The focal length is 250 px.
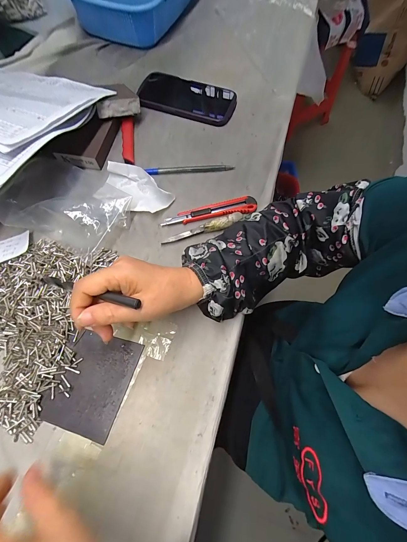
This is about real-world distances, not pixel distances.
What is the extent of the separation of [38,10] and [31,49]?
12.1 centimetres

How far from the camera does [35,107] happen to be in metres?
0.329

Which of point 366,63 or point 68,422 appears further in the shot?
point 366,63

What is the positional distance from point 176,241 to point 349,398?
25.5 centimetres

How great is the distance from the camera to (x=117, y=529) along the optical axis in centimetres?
24.0

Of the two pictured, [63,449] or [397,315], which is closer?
[397,315]

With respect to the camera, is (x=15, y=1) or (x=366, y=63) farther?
(x=366, y=63)

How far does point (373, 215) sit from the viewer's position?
24.0cm

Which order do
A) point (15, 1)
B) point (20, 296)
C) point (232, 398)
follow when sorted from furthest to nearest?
point (15, 1), point (232, 398), point (20, 296)

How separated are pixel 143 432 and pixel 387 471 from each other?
217mm

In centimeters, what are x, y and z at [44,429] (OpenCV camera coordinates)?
(-16.9, 17.0, 26.8)

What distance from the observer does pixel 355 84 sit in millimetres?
1462

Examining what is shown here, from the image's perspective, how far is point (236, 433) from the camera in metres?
0.386

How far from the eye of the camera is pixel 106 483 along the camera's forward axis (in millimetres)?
253

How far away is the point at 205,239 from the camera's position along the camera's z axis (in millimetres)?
353

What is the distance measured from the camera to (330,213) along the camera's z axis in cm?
27.3

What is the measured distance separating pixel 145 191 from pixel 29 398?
299 mm

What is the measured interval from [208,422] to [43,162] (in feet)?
1.393

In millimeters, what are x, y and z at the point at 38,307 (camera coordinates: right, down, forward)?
(-202, 44, 307)

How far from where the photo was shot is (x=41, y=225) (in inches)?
13.80

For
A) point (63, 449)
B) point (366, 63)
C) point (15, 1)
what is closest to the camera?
point (63, 449)

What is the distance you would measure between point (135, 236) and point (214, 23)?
51.8 cm

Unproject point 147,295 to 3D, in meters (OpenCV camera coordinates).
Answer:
(-0.051, 0.022, 0.227)
